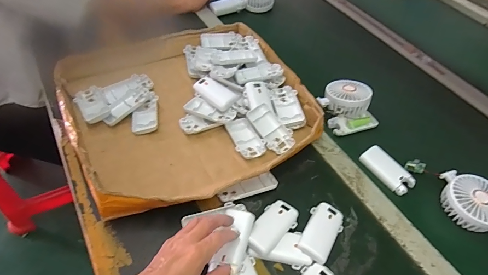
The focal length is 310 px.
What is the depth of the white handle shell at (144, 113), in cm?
57.5
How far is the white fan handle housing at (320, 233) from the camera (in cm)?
46.1
